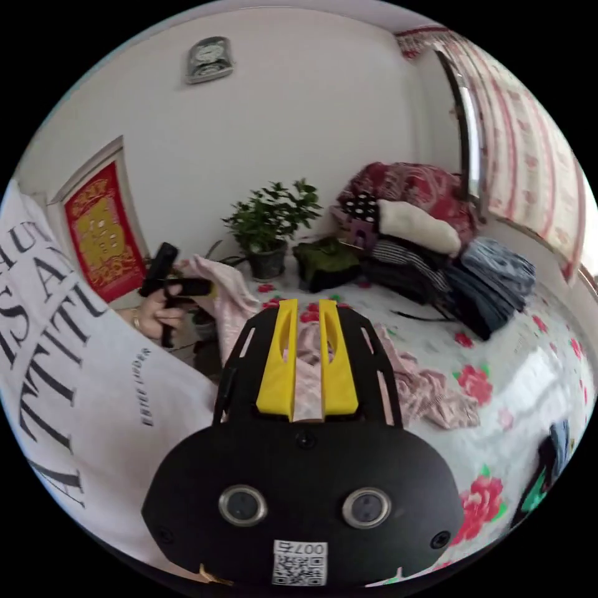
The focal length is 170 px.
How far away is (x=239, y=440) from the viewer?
43mm

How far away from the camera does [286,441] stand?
4.4 centimetres

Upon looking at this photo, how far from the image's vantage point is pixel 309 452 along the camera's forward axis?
41mm

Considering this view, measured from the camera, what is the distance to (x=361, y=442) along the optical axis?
0.04 metres

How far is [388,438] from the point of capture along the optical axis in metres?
0.04

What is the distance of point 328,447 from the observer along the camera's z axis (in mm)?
42
